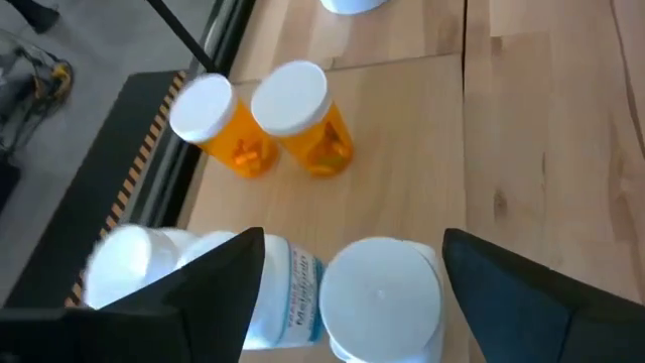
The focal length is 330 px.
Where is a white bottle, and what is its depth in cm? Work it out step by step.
Pixel: (383, 296)
Edge pixels: (320, 299), (441, 299)
Apparent span = 441 - 320 = 121 px
Real span ~ 3.8 cm
Depth = focal length * real span / apparent span = 330 * 3.8 / 121 = 10.4 cm
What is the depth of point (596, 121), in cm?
22.5
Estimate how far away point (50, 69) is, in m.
2.46
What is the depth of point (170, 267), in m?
0.15
